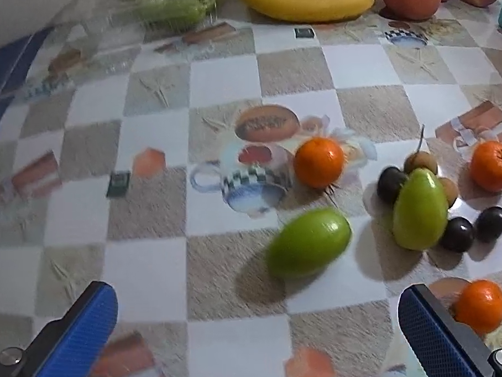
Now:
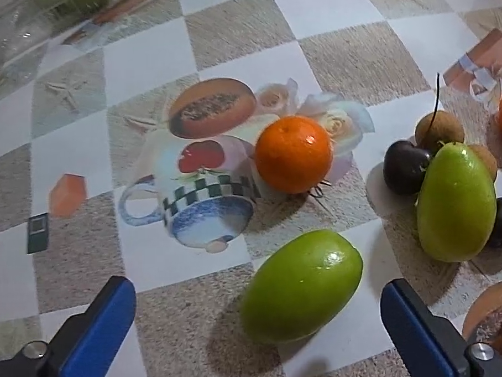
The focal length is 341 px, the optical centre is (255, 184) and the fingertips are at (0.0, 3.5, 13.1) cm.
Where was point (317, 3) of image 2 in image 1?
[354, 63]
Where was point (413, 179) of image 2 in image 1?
[395, 191]
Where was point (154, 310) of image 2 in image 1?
[202, 249]
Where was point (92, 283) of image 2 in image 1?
[157, 224]
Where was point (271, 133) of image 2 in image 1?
[306, 145]
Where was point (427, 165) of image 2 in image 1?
[404, 182]
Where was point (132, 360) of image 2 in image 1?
[177, 282]
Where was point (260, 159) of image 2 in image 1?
[296, 161]
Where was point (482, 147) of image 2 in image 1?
[452, 182]
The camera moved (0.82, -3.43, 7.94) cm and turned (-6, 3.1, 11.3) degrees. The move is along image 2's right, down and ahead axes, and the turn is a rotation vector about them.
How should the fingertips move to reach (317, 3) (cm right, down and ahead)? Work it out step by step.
In image 1: (354, 63)
Lens distortion: too large to triangulate
Estimated depth ≈ 21.7 cm
Right of the camera ≈ 4.5 cm
Down from the camera ≈ -13.0 cm
From the fingertips = (right, down, depth) - fingertips = (4.5, -13.0, 21.7) - (0.0, 3.5, 13.1) = (4.5, -16.5, 8.6) cm
Between the fingers? no
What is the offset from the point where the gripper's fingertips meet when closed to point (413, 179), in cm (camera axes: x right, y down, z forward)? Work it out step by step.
In image 1: (395, 191)
Lens distortion: noticeable, but triangulation still works here
Without the rotation = (395, 191) rotated by (6, -3.1, -11.3) degrees = (370, 130)
Disparity in y = 130 - 179 = -49 px
Pixels from centre = 130 - 184 = -54 px
Depth = (focal length · move down - pixels from centre · move ahead) / disparity = (341 · (-3.43) - (-54) · 7.94) / (-49) = (-1169.63 - (-428.76)) / (-49) = -740.87 / (-49) = 15.1 cm
Right of the camera ≈ 7.6 cm
Down from the camera ≈ -0.2 cm
From the fingertips = (right, down, depth) - fingertips = (7.6, -0.2, 15.1) - (0.0, 3.5, 13.1) = (7.6, -3.7, 2.0) cm
Between the fingers? no
